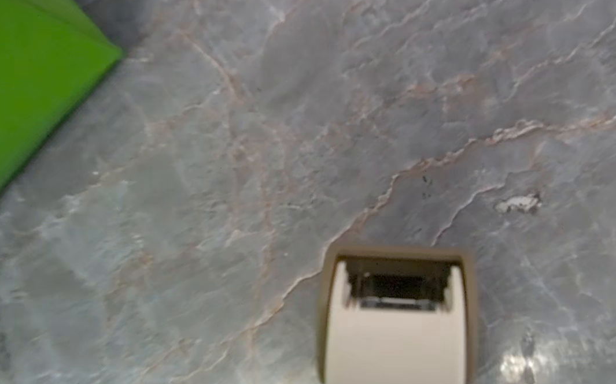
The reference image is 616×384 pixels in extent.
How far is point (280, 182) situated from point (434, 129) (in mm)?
46

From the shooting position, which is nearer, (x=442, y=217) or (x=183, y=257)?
(x=442, y=217)

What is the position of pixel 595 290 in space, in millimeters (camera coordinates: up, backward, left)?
(-26, -95, -81)

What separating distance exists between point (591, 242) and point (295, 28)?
3.93 inches

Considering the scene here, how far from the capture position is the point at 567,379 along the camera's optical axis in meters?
0.098

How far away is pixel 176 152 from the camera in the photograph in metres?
0.125

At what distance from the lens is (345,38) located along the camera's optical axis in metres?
0.110

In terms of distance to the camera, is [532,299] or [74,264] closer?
[532,299]

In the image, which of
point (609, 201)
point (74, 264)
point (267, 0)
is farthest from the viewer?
point (74, 264)

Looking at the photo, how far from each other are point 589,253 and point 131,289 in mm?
136

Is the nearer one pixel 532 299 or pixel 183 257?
pixel 532 299

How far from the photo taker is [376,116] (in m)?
0.109

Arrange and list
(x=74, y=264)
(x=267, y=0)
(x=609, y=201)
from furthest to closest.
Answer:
1. (x=74, y=264)
2. (x=267, y=0)
3. (x=609, y=201)

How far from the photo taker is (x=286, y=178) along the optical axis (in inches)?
4.60

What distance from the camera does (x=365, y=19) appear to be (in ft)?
0.356

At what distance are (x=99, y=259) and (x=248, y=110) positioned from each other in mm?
64

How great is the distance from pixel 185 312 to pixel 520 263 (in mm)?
101

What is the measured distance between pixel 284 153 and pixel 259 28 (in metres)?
0.033

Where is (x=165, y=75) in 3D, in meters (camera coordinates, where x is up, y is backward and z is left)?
(0.031, -0.125, 0.039)

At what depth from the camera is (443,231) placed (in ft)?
0.345

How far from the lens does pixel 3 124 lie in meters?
0.115

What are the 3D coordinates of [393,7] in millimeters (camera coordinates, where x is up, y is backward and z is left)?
(47, -106, -24)

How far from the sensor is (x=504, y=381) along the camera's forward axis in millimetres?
102
